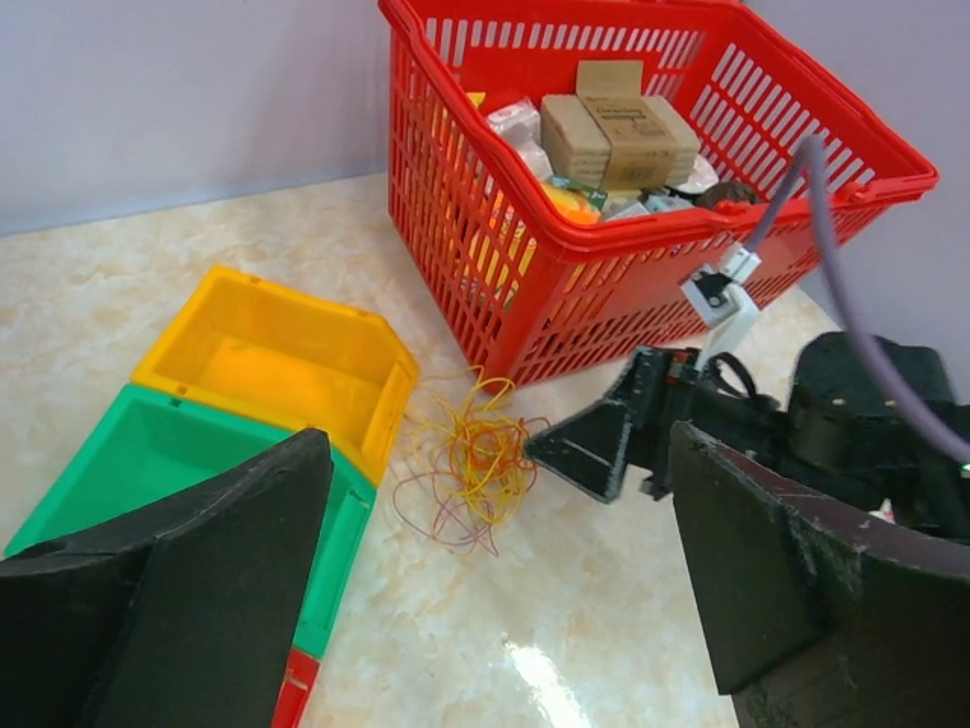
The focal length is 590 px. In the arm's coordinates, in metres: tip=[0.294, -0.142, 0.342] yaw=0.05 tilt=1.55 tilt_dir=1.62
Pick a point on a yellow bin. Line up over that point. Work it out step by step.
Yellow bin: pixel (258, 349)
Spot straight below the gripper: (378, 690)
Error right in the image ~ -0.138 m
Error up in the image ~ 0.254 m
Image right, in the arm's axes = (cos(yaw), sin(yaw)) = (cos(0.05), sin(0.05)) = (0.999, 0.050)
Image up, in the arm's axes = (-sin(yaw), cos(yaw)) = (-0.050, 0.999)
Move = error right * image right + error up * image up = -0.138 * (0.999, 0.050) + 0.254 * (-0.050, 0.999) = (-0.151, 0.247) m
Target = tip + move = (0.294, -0.142) + (-0.151, 0.247) = (0.143, 0.105) m
Length of the move = sqrt((-0.151)**2 + 0.247**2) = 0.289 m
Lined up already (within 0.02 m)? 0.289 >= 0.02, so no
